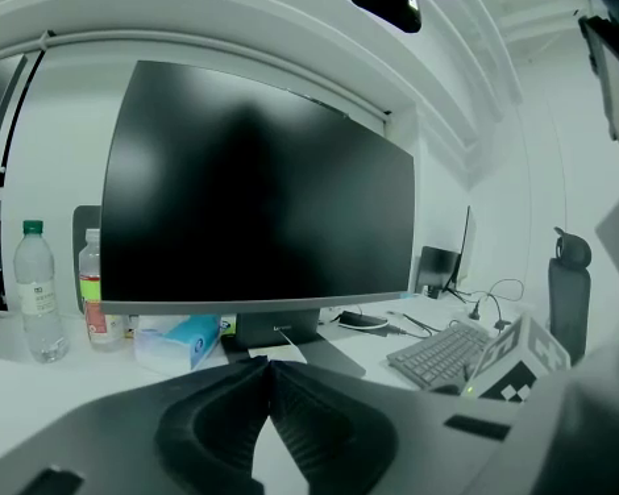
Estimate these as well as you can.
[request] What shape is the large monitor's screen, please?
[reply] A wide rectangle
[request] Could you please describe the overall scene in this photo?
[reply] The photo shows a white desk in a bright room, with a large dark monitor in the middle and two plastic bottles standing to its left. A keyboard, some cables and a box-like object with black and white patterns are on the right, with another screen and a dark chair further back. The dark jaws of a gripper reach in from the bottom edge.
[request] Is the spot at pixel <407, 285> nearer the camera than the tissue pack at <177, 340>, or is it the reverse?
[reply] tissue pack at <177, 340>
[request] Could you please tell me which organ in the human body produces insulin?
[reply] The pancreas
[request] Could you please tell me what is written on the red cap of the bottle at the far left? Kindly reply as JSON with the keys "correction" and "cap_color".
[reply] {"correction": "The cap of the bottle at the far left is green, not red, and no writing can be made out on it.", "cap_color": "green"}
